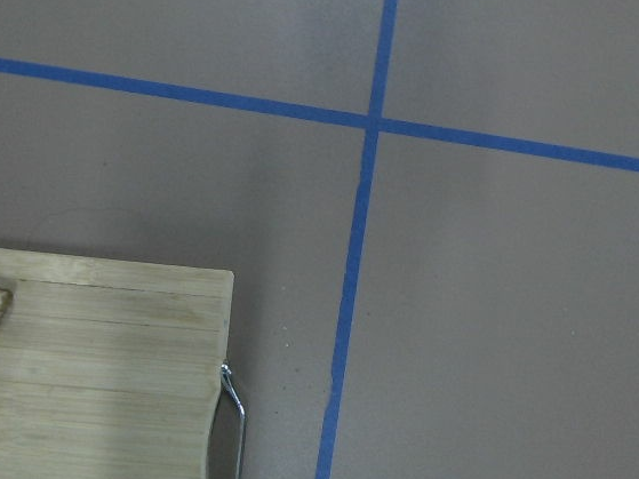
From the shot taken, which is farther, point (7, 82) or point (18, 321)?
point (7, 82)

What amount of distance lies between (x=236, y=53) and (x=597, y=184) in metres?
0.30

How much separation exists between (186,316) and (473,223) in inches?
8.84

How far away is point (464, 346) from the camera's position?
1.309 ft

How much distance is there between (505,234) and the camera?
40.4cm

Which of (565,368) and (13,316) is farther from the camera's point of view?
(565,368)

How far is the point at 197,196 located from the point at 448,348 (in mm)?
221

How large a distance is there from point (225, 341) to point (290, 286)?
0.200ft

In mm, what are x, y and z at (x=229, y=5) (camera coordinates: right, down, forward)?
(-70, -181, 404)

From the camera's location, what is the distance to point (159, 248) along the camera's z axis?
39.3 centimetres

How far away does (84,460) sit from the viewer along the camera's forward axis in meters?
0.37

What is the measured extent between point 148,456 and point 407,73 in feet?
1.11

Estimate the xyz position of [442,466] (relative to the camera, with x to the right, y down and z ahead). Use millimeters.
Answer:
(92, 169, 394)

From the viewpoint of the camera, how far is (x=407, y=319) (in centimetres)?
39.8

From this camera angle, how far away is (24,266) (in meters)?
0.37

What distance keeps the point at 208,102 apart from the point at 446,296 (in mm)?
233

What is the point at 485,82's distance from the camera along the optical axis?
40.9 cm

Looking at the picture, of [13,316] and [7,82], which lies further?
[7,82]

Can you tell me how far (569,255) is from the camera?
405mm

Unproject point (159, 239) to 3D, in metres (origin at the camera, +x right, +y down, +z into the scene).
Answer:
(-0.118, 0.000, 0.393)

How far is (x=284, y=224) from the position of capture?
39.8 centimetres
